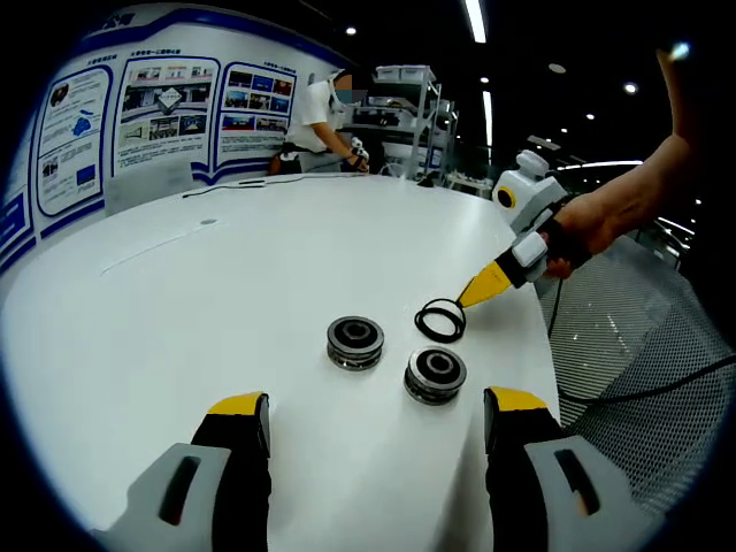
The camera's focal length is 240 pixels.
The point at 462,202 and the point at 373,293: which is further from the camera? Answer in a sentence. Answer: Of the point at 462,202 and the point at 373,293, the more remote from the camera is the point at 462,202.
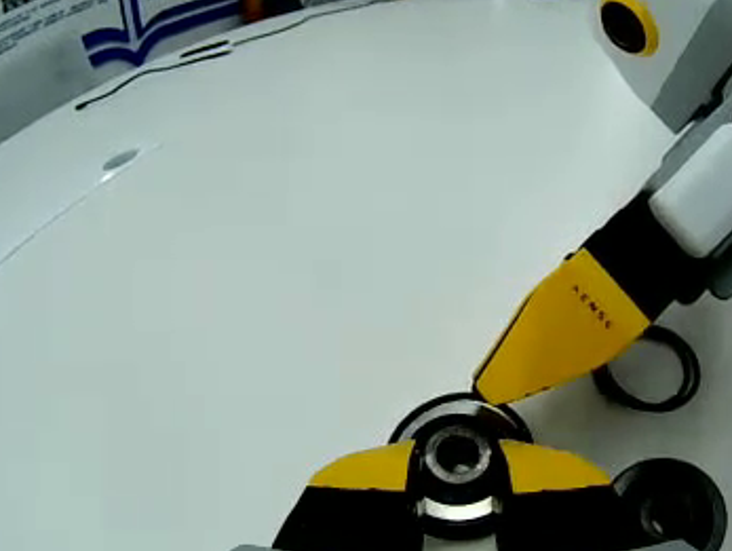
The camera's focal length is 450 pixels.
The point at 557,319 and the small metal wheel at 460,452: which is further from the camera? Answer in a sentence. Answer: Of the point at 557,319 and the small metal wheel at 460,452, the more remote from the camera is the small metal wheel at 460,452.
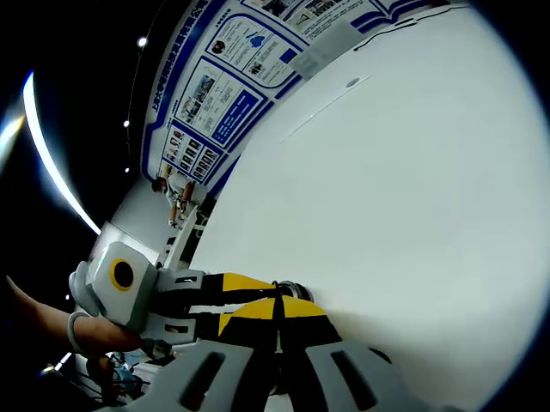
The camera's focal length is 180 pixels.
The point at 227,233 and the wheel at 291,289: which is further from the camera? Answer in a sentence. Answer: Of the point at 227,233 and the wheel at 291,289, the more remote from the camera is the point at 227,233.
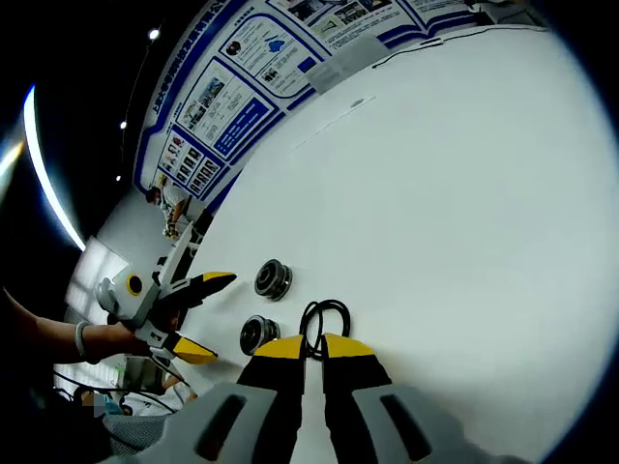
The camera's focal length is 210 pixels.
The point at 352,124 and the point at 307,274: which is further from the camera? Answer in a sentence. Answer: Of the point at 352,124 and the point at 307,274, the more remote from the camera is the point at 352,124.
